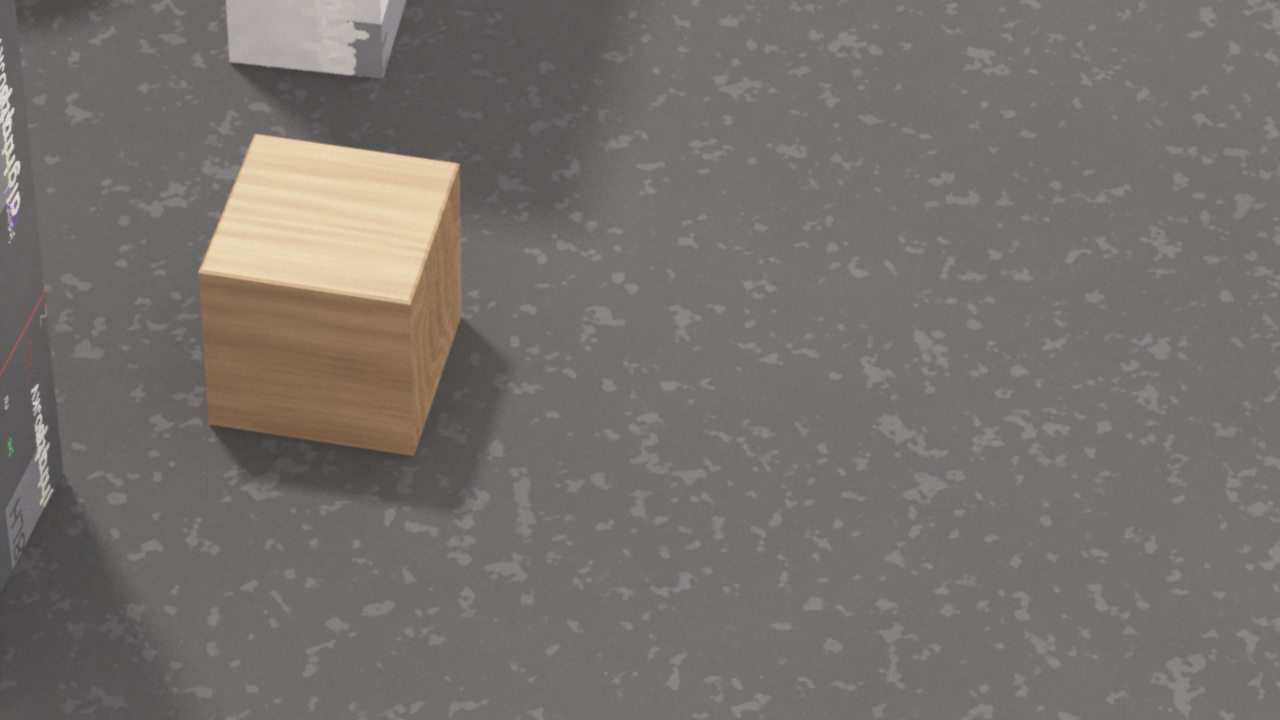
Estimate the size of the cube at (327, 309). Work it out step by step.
Physical size ≈ 6.3 cm
Edges: (308, 439), (351, 148)
Size in the image = √((351 - 308)² + (439 - 148)²) = 294 px
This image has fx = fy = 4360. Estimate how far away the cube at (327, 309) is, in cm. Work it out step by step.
Distance from the camera = focal length × physical size / size in the image = 4360 × 6.3 / 294 = 93.4 cm
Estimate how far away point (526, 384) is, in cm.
95.0
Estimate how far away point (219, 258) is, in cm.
91.1
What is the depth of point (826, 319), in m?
0.967
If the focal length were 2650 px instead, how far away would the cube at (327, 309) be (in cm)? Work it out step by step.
Distance from the camera = focal length × physical size / size in the image = 2650 × 6.3 / 294 = 56.8 cm
